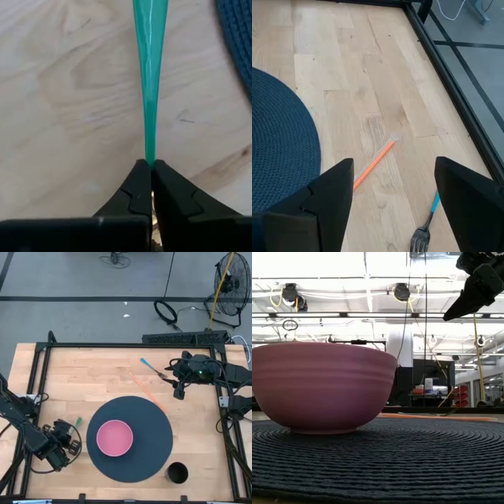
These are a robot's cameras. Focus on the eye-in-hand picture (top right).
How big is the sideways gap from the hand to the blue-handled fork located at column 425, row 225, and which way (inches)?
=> right 2.4 in
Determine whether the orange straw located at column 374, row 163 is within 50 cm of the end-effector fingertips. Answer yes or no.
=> yes
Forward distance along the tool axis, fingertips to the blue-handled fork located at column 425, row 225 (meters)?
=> about 0.144 m
